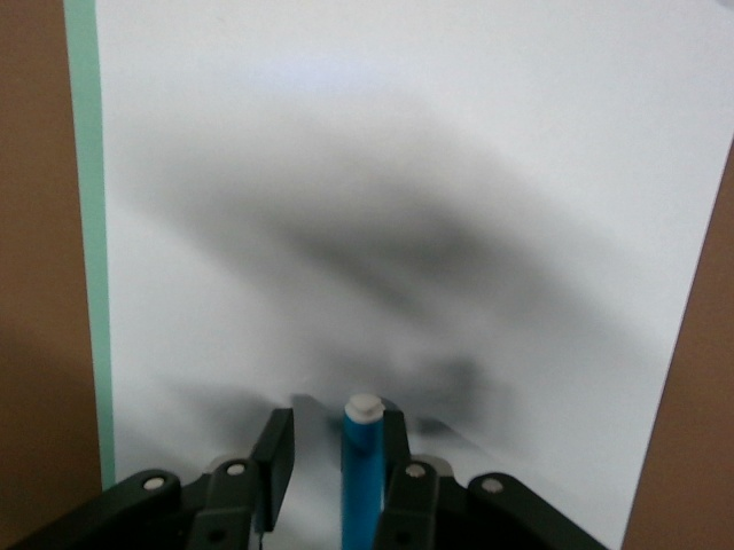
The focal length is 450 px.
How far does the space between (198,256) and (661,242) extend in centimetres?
16.2

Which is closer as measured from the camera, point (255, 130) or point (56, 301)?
point (255, 130)

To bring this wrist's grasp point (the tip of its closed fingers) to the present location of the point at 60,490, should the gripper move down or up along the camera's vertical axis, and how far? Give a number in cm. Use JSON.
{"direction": "down", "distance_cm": 3.6}

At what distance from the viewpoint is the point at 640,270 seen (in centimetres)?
15.1

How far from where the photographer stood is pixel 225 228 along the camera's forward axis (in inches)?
6.30

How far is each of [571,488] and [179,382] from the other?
0.527 ft

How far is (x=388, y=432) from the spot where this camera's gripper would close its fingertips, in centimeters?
3.1

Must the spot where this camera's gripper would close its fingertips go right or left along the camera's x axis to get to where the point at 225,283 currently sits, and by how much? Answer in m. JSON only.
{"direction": "left", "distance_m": 0.043}

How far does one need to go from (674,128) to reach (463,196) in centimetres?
6.9

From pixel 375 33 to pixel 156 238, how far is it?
105 mm

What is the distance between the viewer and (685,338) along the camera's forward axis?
157 mm

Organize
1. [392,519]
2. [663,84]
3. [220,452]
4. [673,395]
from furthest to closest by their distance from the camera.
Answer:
1. [220,452]
2. [673,395]
3. [663,84]
4. [392,519]

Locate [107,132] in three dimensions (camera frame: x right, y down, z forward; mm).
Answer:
(-93, -51, 156)

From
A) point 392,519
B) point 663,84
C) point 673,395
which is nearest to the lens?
point 392,519

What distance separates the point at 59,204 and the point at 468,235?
152 millimetres

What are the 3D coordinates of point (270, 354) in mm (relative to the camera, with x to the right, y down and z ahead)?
(-38, 30, 170)

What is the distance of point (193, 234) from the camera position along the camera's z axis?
16.1 centimetres

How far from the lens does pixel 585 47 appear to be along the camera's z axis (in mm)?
137

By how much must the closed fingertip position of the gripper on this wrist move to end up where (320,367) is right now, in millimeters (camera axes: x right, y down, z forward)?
(-8, -25, 5)

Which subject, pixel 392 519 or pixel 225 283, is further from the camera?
pixel 225 283

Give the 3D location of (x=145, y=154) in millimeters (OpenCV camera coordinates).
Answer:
(-80, -44, 156)

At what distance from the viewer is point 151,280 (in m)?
0.17

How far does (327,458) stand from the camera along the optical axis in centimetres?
17.8

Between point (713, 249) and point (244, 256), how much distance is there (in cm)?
16.2

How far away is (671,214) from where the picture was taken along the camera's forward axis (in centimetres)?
14.6

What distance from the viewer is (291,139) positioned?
0.15m

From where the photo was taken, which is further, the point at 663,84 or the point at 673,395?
the point at 673,395
